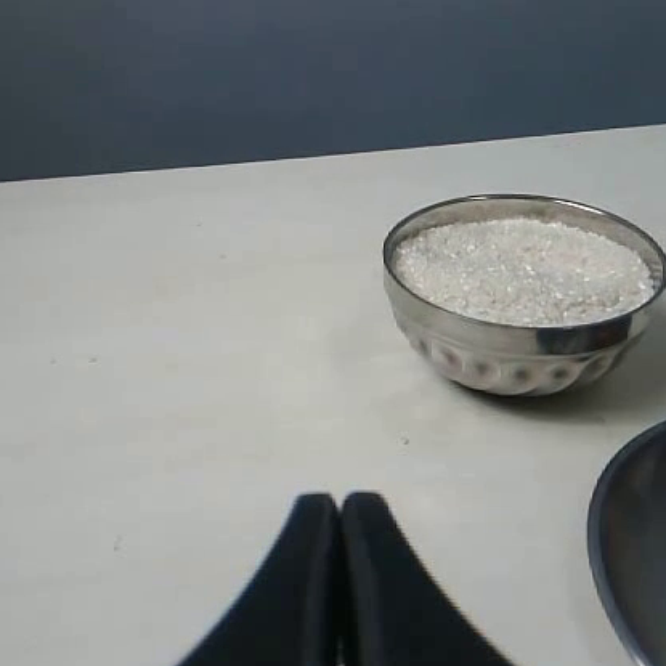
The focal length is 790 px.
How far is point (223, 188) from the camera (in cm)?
61.9
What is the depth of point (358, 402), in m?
0.402
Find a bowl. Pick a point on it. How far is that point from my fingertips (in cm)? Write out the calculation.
Where the fingertips would meet: at (340, 553), depth ≈ 12.0 cm
Bowl: at (495, 358), depth ≈ 35.1 cm
Ahead = object depth − fingertip depth = 35.1 − 12.0 = 23.1 cm
Right of the fingertips ≈ 7.2 cm
Down from the fingertips ≈ -2.5 cm
Total distance = √(ahead² + right² + down²) = √(23.1² + 7.2² + (-2.5)²) = 24.3 cm
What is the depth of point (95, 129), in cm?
91.1
